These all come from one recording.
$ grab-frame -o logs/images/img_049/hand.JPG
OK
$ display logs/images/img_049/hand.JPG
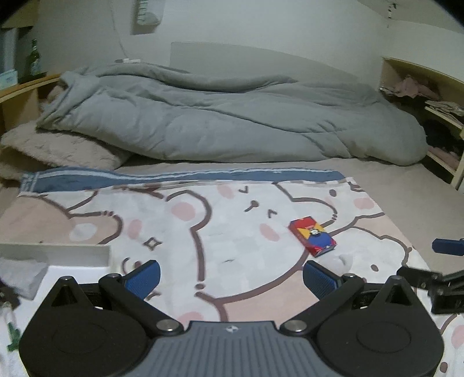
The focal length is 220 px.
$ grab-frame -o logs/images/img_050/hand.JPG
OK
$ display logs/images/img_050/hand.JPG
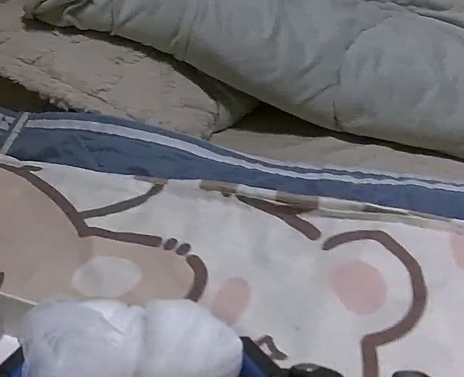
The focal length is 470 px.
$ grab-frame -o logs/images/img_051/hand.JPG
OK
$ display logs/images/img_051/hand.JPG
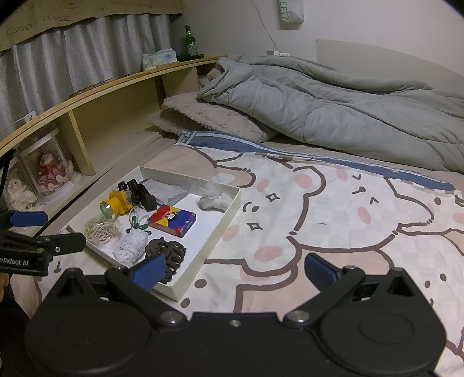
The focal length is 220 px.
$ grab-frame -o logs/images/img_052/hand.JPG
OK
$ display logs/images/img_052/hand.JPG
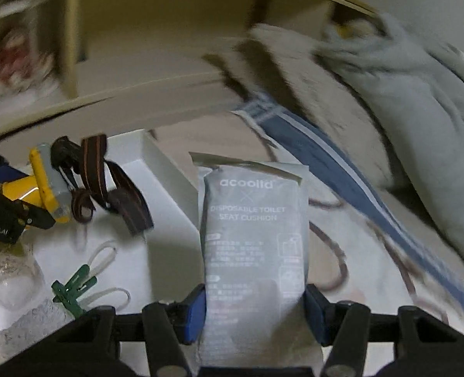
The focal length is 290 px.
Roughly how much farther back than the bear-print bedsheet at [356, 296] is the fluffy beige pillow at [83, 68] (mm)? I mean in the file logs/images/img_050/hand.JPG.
189 mm
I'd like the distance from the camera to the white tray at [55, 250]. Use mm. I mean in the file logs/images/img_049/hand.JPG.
267 mm
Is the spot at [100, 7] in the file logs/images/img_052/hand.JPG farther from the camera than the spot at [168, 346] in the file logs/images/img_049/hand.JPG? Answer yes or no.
Yes
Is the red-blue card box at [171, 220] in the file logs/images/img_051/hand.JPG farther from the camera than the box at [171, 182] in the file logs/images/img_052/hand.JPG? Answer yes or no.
Yes
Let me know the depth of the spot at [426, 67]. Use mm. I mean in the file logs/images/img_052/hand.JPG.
448 mm
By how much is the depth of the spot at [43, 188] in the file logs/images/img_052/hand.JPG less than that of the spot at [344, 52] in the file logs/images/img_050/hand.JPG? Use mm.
335 mm
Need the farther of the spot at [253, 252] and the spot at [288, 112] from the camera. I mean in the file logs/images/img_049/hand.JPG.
The spot at [288, 112]
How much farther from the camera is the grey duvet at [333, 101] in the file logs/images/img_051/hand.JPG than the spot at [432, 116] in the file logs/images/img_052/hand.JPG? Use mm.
278 mm
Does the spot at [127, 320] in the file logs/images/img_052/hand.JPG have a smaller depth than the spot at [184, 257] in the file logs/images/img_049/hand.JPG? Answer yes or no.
Yes
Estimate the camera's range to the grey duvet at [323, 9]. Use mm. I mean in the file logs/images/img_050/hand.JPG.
578 mm
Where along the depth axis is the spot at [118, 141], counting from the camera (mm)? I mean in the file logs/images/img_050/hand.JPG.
526 mm
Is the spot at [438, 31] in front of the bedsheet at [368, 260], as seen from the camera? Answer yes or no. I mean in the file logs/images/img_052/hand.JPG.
No
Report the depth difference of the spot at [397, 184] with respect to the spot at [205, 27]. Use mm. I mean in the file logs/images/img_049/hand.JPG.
-108 mm
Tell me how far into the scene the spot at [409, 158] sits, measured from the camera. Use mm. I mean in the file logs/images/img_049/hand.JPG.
827 mm
